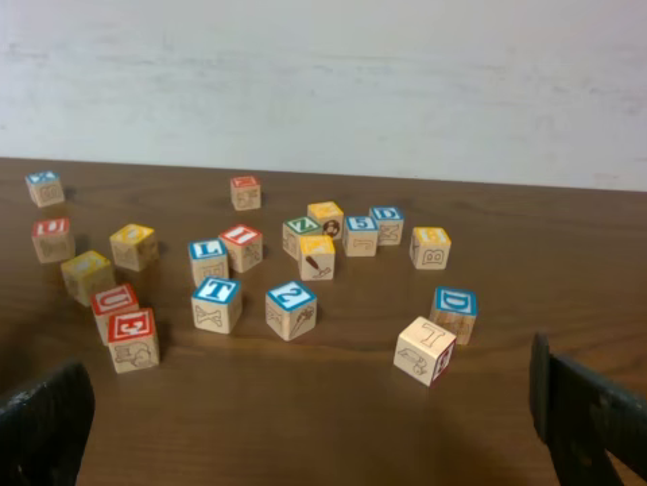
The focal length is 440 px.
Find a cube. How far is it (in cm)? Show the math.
Location: (217, 299)
Opposite edges: (217, 278), (217, 331)
Apparent size = 331 - 278 = 53 px
Actual size ~ 4.1 cm
Distance = focal length * actual size / apparent size = 440 * 4.1 / 53 = 34.0 cm
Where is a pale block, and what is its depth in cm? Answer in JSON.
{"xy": [112, 303], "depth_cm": 32.4}
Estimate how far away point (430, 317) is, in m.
0.34
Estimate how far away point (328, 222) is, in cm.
44.6
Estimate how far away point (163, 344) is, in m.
0.33
